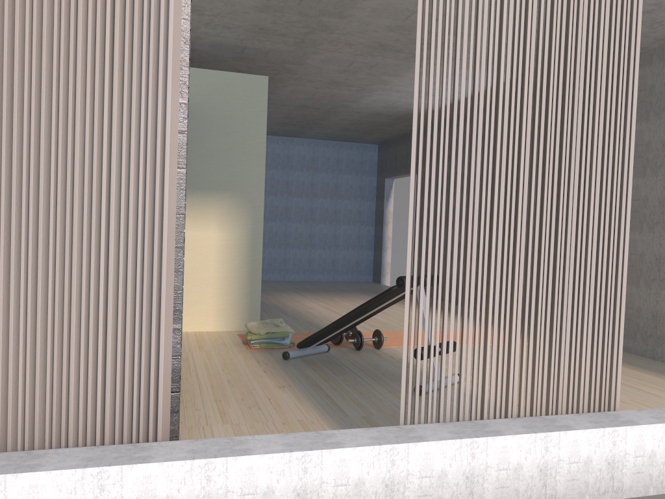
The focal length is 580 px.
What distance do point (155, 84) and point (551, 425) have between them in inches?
81.1

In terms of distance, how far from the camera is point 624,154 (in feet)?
8.61

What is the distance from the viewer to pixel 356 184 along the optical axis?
1152 centimetres

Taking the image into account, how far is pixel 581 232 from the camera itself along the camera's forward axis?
2598 mm

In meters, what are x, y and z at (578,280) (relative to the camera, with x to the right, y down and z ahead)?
(1.10, 0.14, 2.57)

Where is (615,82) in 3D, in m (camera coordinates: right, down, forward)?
(1.27, -0.75, 2.58)

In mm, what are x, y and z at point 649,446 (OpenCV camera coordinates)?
(1358, 844, 2466)

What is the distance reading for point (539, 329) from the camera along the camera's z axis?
8.26ft

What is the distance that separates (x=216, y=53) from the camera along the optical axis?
5824mm

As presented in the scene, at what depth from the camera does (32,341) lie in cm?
195

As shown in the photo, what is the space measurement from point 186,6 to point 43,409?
5.70 feet

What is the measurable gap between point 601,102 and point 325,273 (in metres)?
9.02

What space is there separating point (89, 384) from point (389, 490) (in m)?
1.14

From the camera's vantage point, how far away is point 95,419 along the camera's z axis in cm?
203

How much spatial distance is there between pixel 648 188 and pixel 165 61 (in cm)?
463

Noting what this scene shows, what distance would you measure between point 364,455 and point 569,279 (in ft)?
4.00

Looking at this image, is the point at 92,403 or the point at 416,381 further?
the point at 416,381

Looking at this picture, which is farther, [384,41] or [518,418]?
[384,41]

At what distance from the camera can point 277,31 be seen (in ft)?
16.7

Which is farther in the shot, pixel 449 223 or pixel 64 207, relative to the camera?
pixel 449 223

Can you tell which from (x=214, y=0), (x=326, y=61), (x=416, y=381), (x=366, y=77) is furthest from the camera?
(x=366, y=77)

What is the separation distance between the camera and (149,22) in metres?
2.02

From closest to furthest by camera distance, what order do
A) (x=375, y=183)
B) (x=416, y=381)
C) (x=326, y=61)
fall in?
(x=416, y=381), (x=326, y=61), (x=375, y=183)
